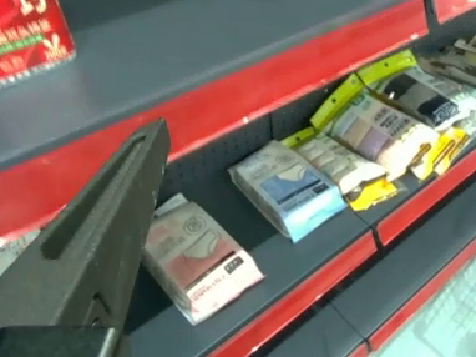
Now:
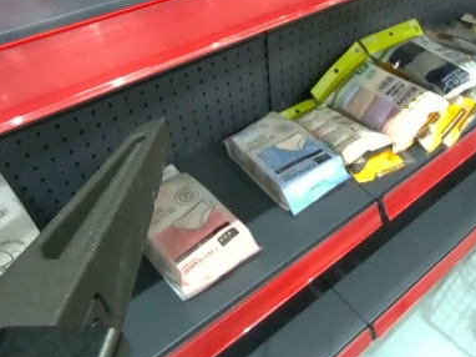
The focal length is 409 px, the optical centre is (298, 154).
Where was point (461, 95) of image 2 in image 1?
[451, 126]
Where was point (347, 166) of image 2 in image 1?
[343, 195]
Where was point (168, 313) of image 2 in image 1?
[179, 337]
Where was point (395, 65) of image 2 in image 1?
[390, 96]
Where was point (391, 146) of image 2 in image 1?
[385, 176]
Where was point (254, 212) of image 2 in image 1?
[257, 240]
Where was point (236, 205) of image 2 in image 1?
[240, 233]
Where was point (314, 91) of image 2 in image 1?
[313, 120]
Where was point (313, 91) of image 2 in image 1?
[312, 120]
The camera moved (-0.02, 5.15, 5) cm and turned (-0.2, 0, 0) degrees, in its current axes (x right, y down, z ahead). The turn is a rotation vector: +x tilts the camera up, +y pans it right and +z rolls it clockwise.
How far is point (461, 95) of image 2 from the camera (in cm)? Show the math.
In image 1: (451, 126)
Lens distortion: small
Corrected for the turn = (451, 126) rotated by (0.2, 0, 0) degrees = (451, 125)
Disparity in y = 125 − 95 = 30 px
Pixels from centre = 125 − 154 = -29 px
Depth = (focal length × move down − pixels from centre × move ahead) ÷ disparity = (409 × 5.15 − (-29) × 5) ÷ 30 = (2106.35 − (-145)) ÷ 30 = 2251.35 ÷ 30 = 75.0 cm
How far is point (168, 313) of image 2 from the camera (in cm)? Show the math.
In image 1: (179, 337)
Lens distortion: small
Corrected for the turn = (179, 337) rotated by (0.2, 0, 0) degrees = (179, 335)
Disparity in y = 335 − 313 = 22 px
Pixels from centre = 335 − 154 = 181 px
Depth = (focal length × move down − pixels from centre × move ahead) ÷ disparity = (409 × 5.15 − 181 × 5) ÷ 22 = (2106.35 − 905) ÷ 22 = 1201.35 ÷ 22 = 54.6 cm
